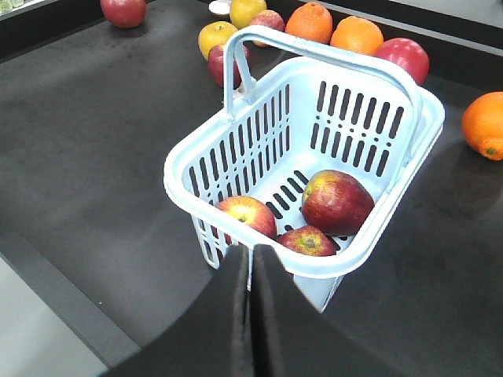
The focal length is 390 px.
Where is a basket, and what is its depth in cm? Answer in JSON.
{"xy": [332, 107], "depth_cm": 52.4}
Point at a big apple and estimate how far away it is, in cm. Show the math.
Pixel: (248, 210)
Endpoints: (226, 198), (275, 225)
Span in the image = sqrt((275 - 226)**2 + (225 - 198)**2) = 56 px
True span ~ 6.2 cm
Depth = focal length * true span / span in the image = 390 * 6.2 / 56 = 43.2 cm
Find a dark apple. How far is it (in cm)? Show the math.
Pixel: (306, 239)
Endpoints: (283, 234), (335, 246)
Span in the image = sqrt((335 - 283)**2 + (246 - 234)**2) = 53 px
True span ~ 5.2 cm
Depth = focal length * true span / span in the image = 390 * 5.2 / 53 = 38.3 cm
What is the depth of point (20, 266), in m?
0.371
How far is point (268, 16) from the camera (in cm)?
78.8
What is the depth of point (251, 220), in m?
0.410
